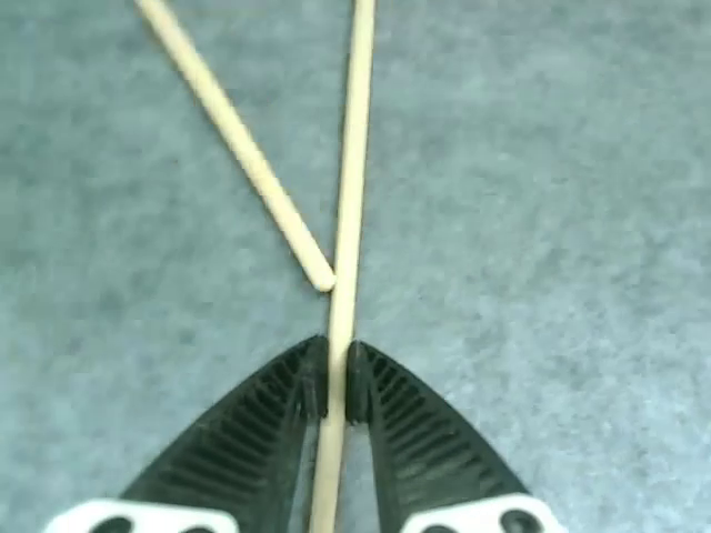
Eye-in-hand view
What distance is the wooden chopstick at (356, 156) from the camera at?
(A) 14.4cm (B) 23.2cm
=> A
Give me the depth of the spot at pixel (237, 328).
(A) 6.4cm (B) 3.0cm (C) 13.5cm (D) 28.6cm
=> C
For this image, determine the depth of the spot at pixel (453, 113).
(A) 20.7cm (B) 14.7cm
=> B
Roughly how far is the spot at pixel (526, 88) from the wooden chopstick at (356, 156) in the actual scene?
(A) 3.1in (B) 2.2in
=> B
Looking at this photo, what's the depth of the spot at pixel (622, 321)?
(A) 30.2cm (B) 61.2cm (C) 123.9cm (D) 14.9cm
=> D
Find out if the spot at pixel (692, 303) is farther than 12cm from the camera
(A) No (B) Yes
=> B
